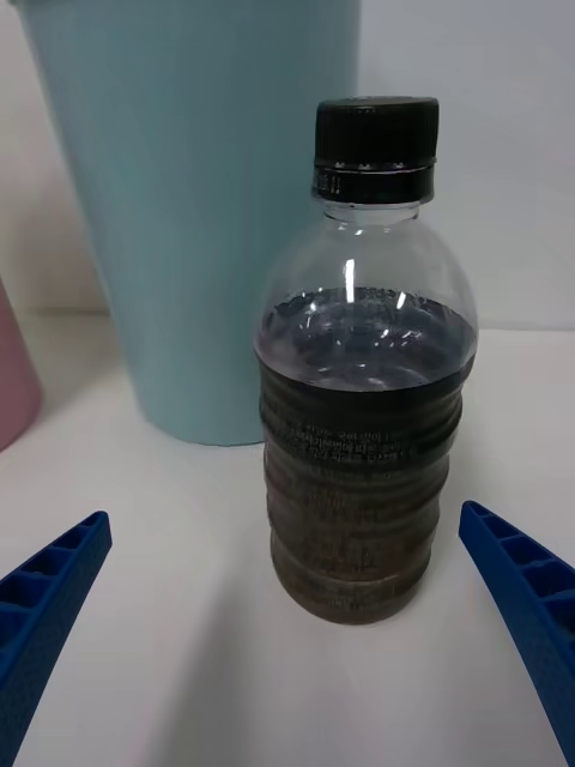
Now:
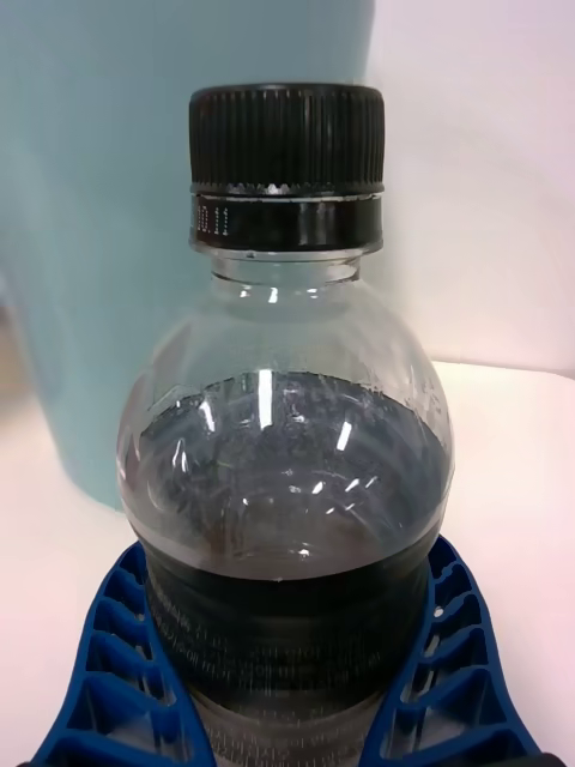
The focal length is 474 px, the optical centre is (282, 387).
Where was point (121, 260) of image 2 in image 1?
[177, 221]
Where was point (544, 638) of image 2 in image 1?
[542, 528]
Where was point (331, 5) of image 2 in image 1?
[319, 21]
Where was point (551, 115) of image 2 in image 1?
[543, 90]
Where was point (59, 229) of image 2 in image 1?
[134, 202]
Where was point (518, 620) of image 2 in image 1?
[519, 515]
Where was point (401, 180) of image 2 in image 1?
hidden
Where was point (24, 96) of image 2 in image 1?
[111, 108]
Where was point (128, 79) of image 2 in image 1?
[178, 88]
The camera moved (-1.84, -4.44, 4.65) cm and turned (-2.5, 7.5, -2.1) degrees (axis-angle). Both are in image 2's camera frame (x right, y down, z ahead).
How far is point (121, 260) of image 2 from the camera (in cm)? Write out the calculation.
In image 1: (177, 221)
Lens distortion: small
With the camera's turn undone = (177, 221) rotated by (2.5, -7.5, 2.1) degrees = (114, 185)
Parallax in y = 185 - 260 = -75 px
Pixels from centre = 185 - 387 = -202 px
Depth = (focal length * move down - pixels from centre * move ahead) / parallax = (474 * (-4.44) - (-202) * 4.65) / (-75) = (-2104.56 - (-939.3)) / (-75) = -1165.26 / (-75) = 15.5 cm
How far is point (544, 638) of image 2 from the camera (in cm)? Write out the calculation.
In image 1: (542, 528)
Lens distortion: small
With the camera's turn undone = (542, 528) rotated by (2.5, -7.5, 2.1) degrees = (459, 506)
Parallax in y = 506 - 638 = -132 px
Pixels from centre = 506 - 387 = 119 px
Depth = (focal length * move down - pixels from centre * move ahead) / parallax = (474 * (-4.44) - 119 * 4.65) / (-132) = (-2104.56 - 553.35) / (-132) = -2657.91 / (-132) = 20.1 cm
